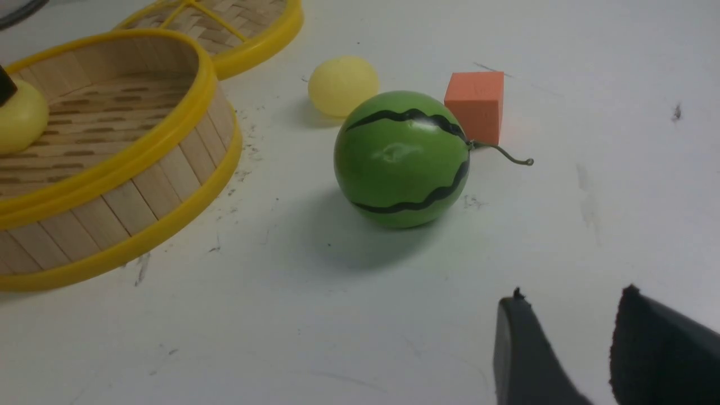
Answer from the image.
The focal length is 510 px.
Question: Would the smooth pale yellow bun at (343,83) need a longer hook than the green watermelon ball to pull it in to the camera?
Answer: yes

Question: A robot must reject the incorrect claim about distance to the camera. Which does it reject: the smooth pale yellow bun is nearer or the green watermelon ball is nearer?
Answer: the smooth pale yellow bun is nearer

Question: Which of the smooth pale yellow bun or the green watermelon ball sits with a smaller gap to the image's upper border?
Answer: the smooth pale yellow bun

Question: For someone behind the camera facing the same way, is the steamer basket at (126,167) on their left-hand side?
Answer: yes

